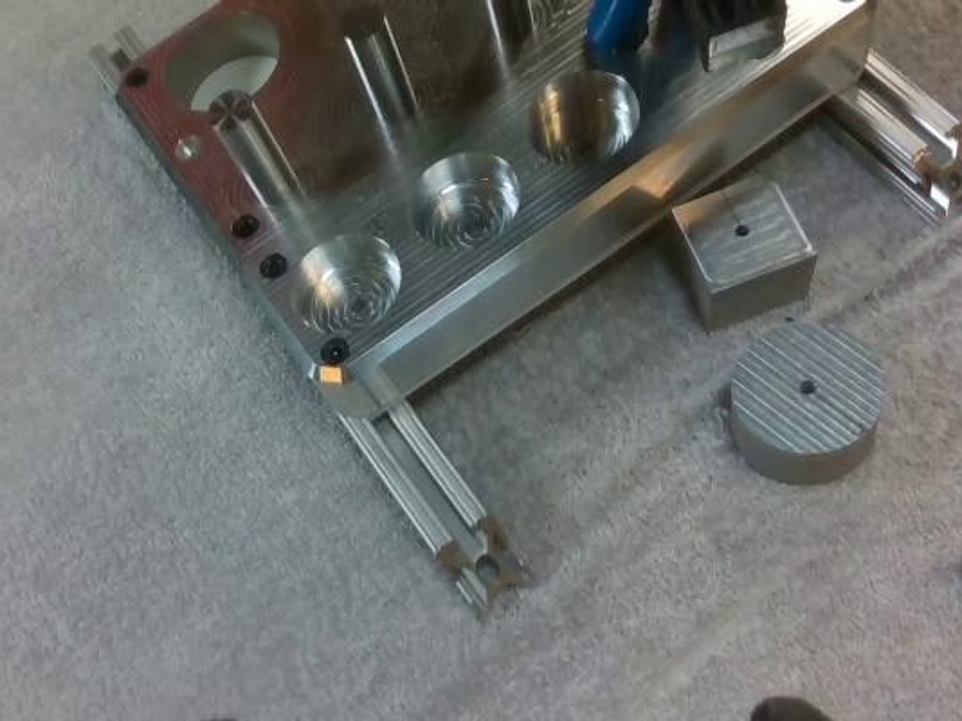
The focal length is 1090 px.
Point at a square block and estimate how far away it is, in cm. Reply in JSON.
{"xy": [741, 253], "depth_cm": 39.5}
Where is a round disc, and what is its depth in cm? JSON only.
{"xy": [807, 402], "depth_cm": 36.9}
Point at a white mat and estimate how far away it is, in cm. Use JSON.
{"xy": [72, 543], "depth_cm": 44.2}
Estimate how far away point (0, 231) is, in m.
0.513
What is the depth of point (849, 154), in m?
0.433
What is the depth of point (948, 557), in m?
0.368
